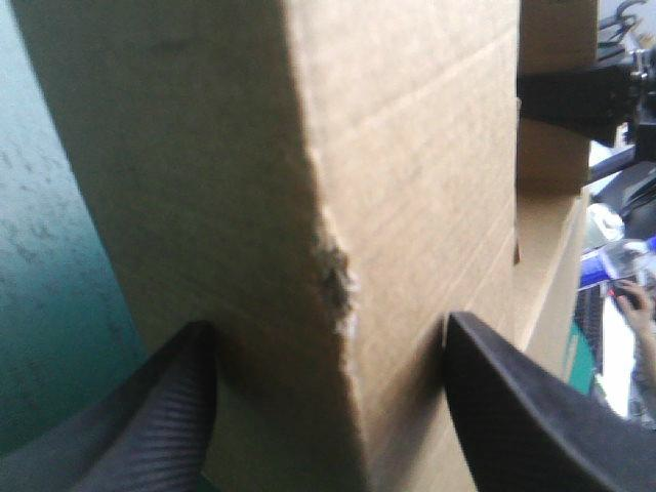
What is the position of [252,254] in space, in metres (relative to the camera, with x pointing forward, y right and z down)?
(0.094, -0.013, 0.006)

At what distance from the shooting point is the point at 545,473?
70mm

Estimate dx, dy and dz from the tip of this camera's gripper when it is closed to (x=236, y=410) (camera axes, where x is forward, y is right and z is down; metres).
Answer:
(0.007, -0.024, 0.016)

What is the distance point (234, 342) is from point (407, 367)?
0.126 feet

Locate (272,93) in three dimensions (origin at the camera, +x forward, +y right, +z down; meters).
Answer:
(0.075, -0.008, -0.019)

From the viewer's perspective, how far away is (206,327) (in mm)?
112

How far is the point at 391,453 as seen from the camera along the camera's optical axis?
108mm

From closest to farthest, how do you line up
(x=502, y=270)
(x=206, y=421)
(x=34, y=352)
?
(x=206, y=421) < (x=502, y=270) < (x=34, y=352)

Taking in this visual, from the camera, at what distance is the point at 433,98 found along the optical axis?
10.4cm

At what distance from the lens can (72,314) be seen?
27.4cm

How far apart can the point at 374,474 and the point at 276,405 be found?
25 mm

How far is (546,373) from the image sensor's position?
88 millimetres

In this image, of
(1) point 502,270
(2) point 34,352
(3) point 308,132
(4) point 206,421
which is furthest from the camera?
(2) point 34,352

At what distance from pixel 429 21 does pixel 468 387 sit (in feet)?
0.238

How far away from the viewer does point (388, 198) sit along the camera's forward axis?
0.094 meters

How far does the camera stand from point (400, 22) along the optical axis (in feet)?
0.290

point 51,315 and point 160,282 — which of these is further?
point 51,315

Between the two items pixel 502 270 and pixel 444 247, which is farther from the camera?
pixel 502 270

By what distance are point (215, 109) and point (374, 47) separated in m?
0.028

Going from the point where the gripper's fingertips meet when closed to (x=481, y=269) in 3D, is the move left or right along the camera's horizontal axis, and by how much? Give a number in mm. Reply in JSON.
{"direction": "right", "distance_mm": 44}

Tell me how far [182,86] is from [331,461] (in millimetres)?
80

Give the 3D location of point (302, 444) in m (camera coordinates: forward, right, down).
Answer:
(0.111, -0.005, 0.049)

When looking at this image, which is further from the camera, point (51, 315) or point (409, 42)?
point (51, 315)

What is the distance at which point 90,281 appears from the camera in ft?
0.945

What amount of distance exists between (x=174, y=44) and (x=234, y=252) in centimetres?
3.9

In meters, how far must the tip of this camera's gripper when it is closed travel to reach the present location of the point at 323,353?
0.029

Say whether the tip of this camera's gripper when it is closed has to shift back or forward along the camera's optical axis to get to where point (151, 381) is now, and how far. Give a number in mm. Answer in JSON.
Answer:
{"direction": "back", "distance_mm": 32}
